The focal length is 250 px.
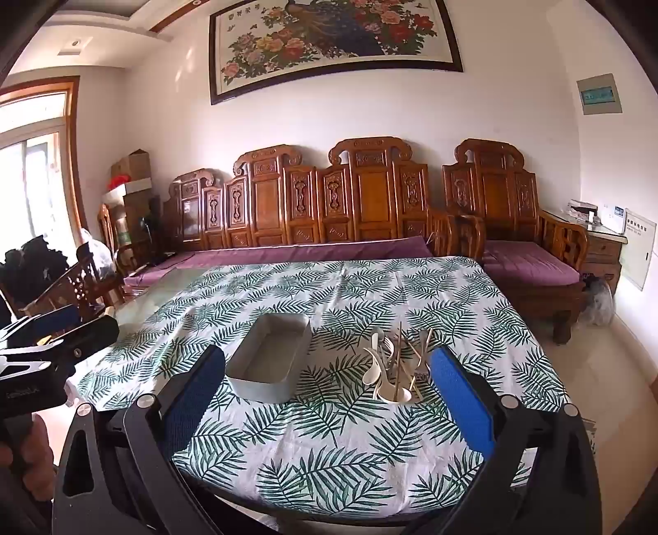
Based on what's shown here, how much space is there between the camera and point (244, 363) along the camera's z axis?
47.4 centimetres

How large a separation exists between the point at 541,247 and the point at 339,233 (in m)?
1.362

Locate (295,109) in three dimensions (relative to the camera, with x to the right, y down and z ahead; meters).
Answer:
(-0.217, -1.137, 1.429)

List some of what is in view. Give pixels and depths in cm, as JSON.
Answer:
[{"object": "leaf-print tablecloth", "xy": [329, 452], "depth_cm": 30.1}, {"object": "grey rectangular tin tray", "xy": [263, 390], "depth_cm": 38.0}, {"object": "armchair", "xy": [518, 230], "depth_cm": 129.2}]

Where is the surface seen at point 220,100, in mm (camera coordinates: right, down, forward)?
(-815, -1344, 1448)

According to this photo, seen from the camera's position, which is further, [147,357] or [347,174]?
[347,174]

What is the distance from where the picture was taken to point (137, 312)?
73.8cm

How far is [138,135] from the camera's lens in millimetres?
1673

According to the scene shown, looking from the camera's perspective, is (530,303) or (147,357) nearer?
(147,357)

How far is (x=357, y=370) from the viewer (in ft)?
1.487

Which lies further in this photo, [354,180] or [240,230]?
[240,230]

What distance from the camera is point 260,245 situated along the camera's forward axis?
172.6 centimetres

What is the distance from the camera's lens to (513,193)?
1256 millimetres

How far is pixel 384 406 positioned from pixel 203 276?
90.2 centimetres

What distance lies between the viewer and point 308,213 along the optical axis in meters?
1.603

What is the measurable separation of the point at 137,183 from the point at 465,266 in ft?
7.858

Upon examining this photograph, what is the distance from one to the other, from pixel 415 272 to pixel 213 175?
165.2 cm

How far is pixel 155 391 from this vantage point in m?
0.406
